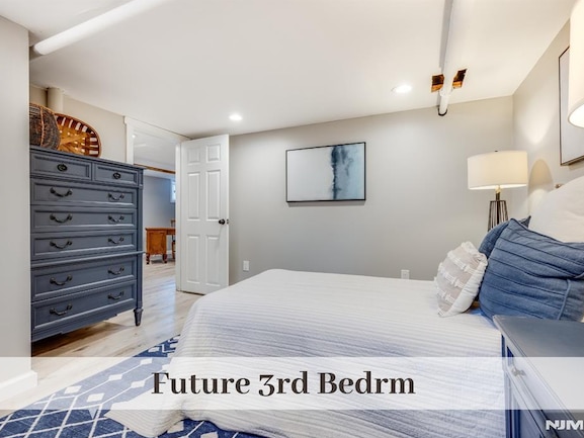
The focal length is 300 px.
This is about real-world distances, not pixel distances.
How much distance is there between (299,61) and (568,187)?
1796 millimetres

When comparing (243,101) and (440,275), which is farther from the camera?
(243,101)

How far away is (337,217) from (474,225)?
4.59ft

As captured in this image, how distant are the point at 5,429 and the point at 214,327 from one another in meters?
1.11

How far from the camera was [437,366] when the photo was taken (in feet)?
3.83

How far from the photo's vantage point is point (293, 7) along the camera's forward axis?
5.52 feet

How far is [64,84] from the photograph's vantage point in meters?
2.54

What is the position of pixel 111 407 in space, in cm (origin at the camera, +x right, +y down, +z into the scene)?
(-98, 102, 160)

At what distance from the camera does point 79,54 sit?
209cm

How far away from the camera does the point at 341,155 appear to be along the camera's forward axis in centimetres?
357

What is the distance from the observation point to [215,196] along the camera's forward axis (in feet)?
13.1

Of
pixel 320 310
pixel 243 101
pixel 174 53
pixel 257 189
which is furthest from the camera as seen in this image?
pixel 257 189

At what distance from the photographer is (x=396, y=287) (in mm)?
1899

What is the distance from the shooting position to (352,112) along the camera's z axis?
11.0ft

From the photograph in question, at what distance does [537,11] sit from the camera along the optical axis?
1752 millimetres

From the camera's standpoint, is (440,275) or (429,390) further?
(440,275)

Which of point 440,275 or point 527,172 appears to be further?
point 527,172

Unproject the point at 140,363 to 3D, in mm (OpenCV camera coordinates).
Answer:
(-1079, 1027, 2104)

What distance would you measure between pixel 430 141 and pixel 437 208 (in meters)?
0.72

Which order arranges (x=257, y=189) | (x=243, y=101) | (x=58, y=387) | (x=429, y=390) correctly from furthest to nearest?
(x=257, y=189) → (x=243, y=101) → (x=58, y=387) → (x=429, y=390)

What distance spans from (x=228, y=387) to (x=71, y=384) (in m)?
1.13

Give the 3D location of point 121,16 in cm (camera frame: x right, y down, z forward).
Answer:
(-94, -112, 164)

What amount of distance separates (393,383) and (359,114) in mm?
2904
